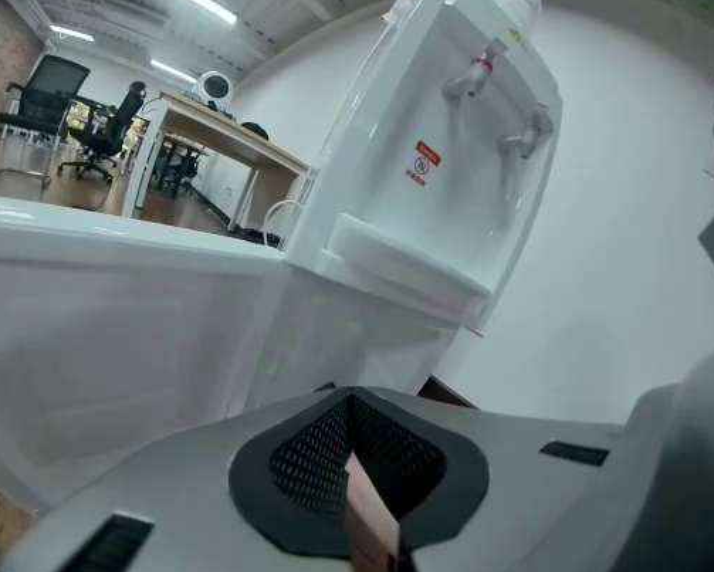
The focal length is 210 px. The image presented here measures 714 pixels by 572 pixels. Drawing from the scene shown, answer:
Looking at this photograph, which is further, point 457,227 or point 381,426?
point 457,227

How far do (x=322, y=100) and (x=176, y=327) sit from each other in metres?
1.949

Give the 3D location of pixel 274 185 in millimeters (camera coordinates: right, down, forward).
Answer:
(-633, -776, 1489)

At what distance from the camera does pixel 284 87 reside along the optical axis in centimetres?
177.3

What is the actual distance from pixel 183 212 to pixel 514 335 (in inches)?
107.59

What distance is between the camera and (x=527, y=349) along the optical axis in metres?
0.639

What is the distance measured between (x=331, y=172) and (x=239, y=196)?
92.05 inches

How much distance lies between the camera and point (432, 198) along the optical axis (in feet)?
0.729

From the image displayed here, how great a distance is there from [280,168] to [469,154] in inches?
62.70

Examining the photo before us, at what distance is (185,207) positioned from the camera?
1936mm

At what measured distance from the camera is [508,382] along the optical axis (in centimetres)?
67.4

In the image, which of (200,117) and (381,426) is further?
(200,117)

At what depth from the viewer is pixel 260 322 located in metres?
0.199

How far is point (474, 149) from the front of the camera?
0.218m

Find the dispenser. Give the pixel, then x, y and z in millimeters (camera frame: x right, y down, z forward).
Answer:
(459, 162), at (122, -146, 218)

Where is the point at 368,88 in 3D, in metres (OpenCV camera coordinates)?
(0.010, -0.159, 0.135)

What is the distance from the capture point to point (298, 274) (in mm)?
201

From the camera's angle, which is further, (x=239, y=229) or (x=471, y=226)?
(x=239, y=229)
